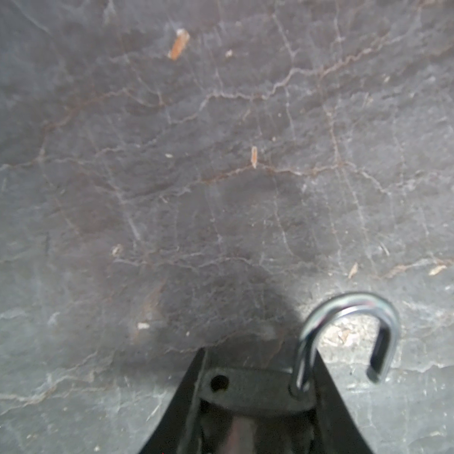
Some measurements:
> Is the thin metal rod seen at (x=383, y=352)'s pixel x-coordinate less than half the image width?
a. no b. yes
a
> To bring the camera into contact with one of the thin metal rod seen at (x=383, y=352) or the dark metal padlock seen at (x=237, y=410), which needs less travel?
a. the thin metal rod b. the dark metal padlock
b
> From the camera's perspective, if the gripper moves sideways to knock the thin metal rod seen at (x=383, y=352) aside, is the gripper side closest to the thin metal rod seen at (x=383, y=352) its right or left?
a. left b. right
b
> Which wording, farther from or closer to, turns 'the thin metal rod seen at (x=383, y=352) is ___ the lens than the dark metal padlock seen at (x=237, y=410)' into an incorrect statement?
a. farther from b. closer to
b
